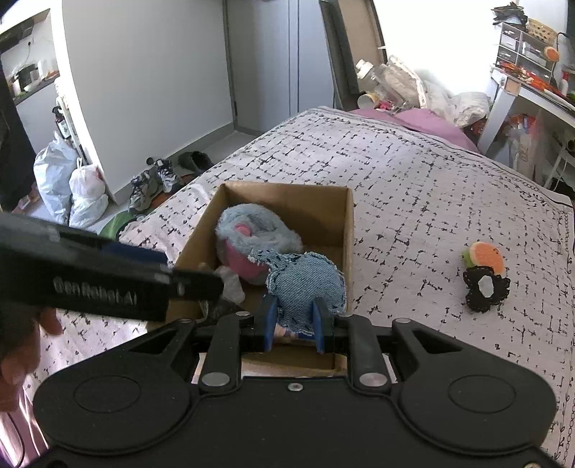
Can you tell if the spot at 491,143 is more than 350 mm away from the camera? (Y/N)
Y
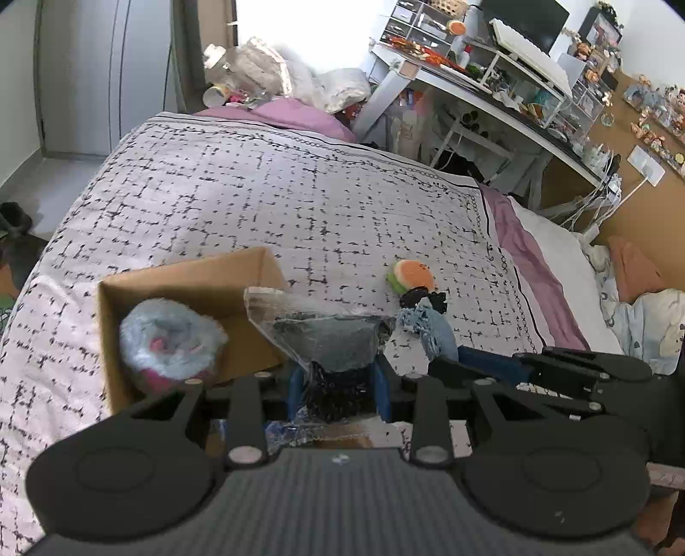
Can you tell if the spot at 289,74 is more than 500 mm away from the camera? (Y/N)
Y
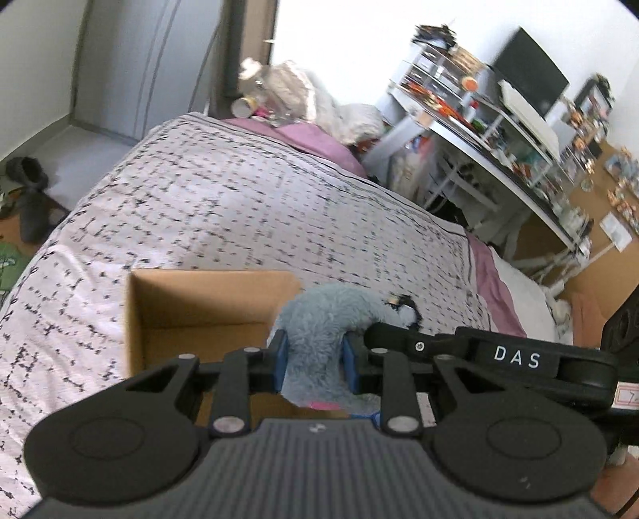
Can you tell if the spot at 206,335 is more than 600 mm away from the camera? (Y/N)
N
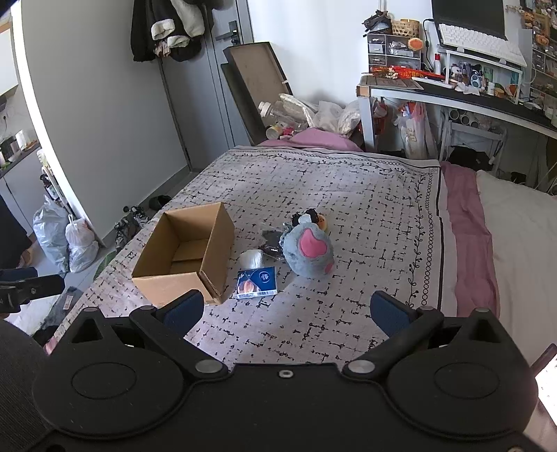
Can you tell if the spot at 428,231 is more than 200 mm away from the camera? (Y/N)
Y
